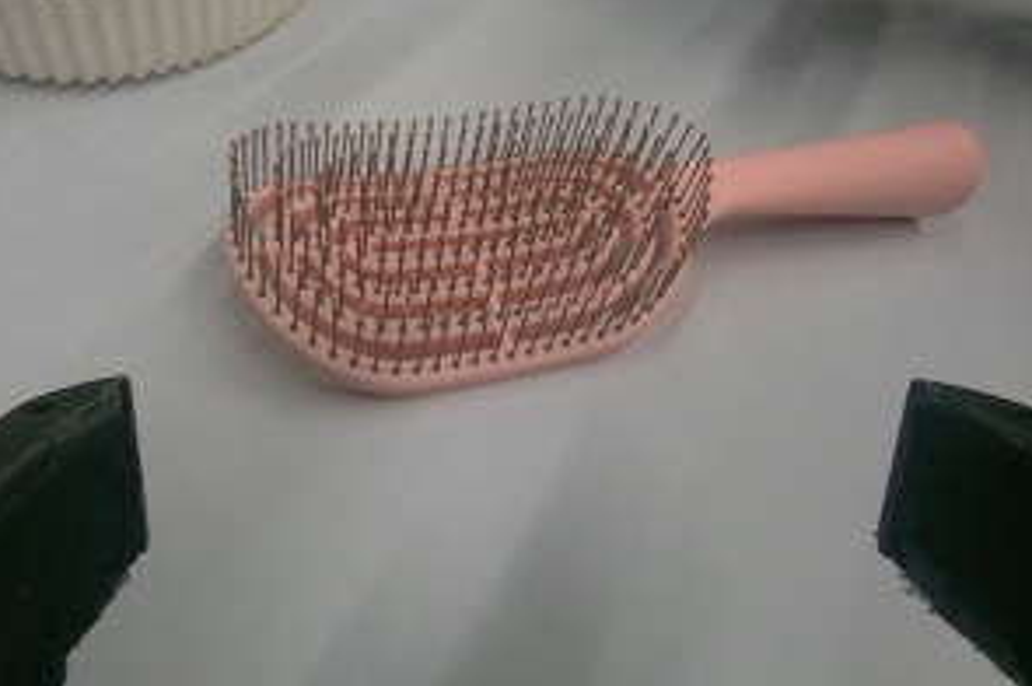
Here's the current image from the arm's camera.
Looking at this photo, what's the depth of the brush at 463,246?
7.7 in
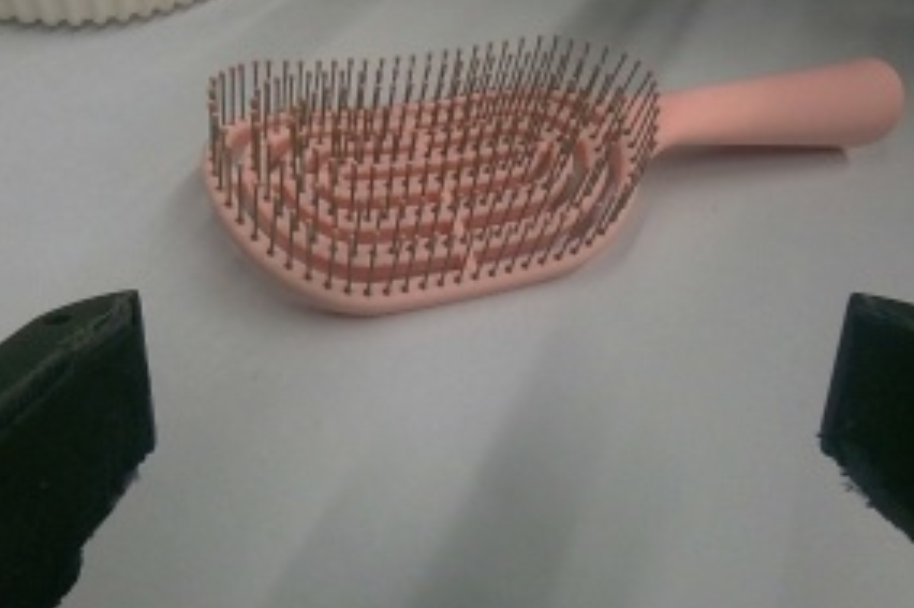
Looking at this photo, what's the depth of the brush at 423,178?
7.5 in
